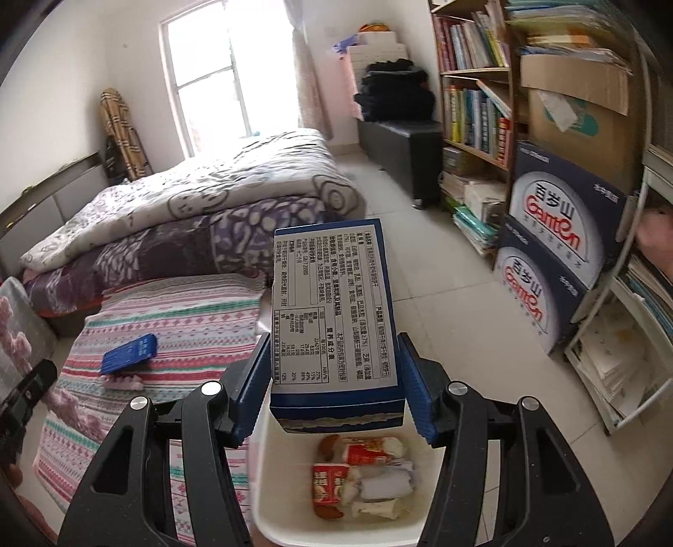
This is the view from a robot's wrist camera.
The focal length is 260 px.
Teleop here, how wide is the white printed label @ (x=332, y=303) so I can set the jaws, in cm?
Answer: Approximately 5.2 cm.
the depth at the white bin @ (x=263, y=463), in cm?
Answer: 23.7 cm or so.
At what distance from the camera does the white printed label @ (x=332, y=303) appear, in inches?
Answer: That's 4.5 in.
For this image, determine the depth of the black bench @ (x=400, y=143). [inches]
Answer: Roughly 43.9 in.
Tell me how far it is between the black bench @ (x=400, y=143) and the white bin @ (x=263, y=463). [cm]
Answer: They're about 128.8 cm apart.
